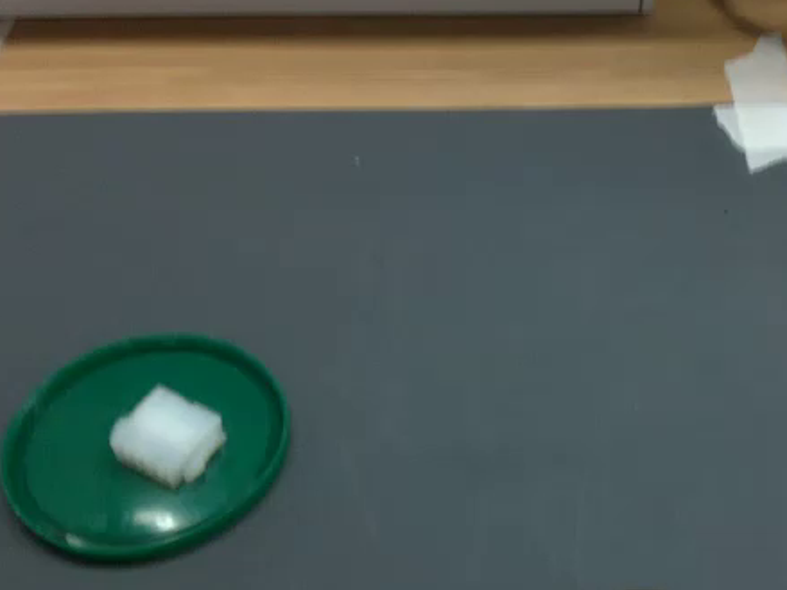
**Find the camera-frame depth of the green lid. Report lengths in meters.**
0.341 m

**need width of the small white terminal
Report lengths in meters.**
0.028 m

